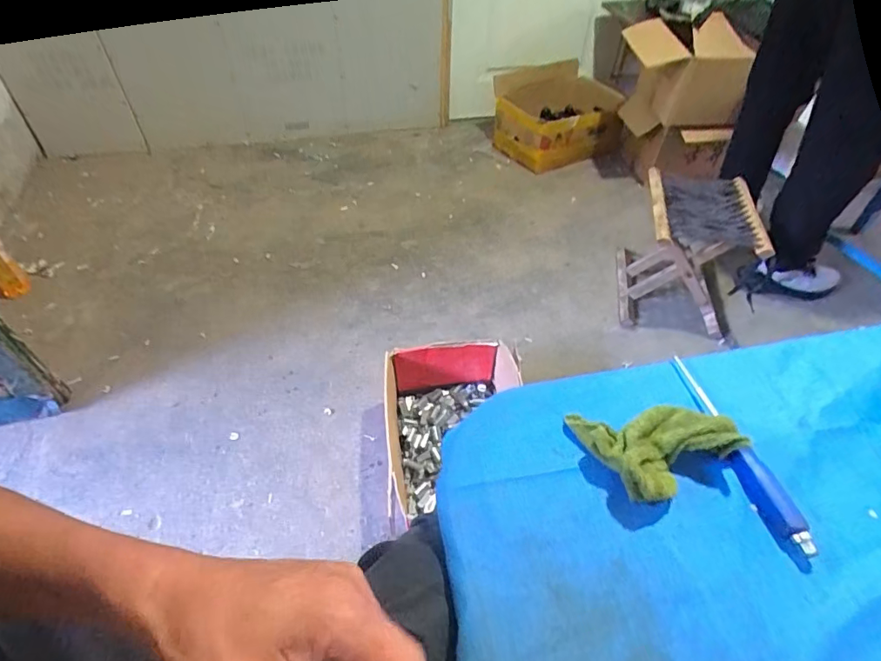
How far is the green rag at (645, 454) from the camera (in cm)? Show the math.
Edges: (593, 456), (749, 441)
True span across the line of sight: about 13.1 cm
Span in the image = sqrt((749 - 593)^2 + (456 - 441)^2) = 157 px
Focal length: about 500 px
Depth = focal length * true span / span in the image = 500 * 13.1 / 157 = 41.7 cm
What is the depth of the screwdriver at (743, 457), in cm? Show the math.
Edges: (679, 375), (817, 547)
True span across the line of sight: about 18.6 cm
Span in the image = sqrt((817 - 679)^2 + (547 - 375)^2) = 221 px
Depth = focal length * true span / span in the image = 500 * 18.6 / 221 = 42.1 cm
